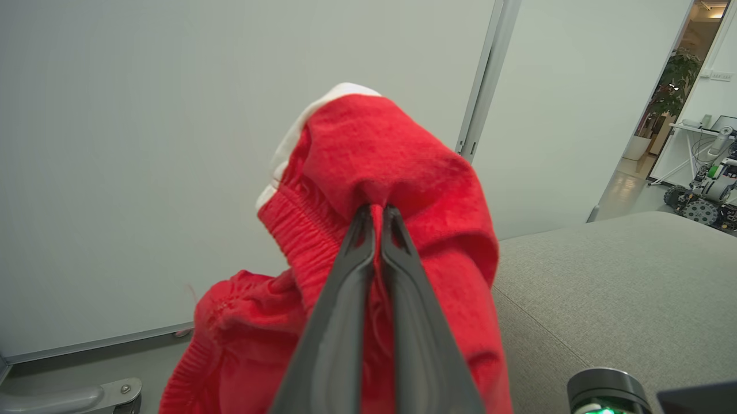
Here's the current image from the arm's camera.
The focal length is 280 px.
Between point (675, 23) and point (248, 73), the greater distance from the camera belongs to point (675, 23).
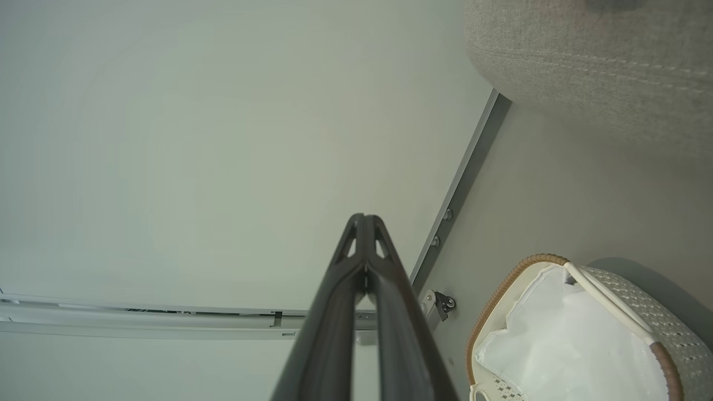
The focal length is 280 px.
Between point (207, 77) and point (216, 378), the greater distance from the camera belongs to point (216, 378).
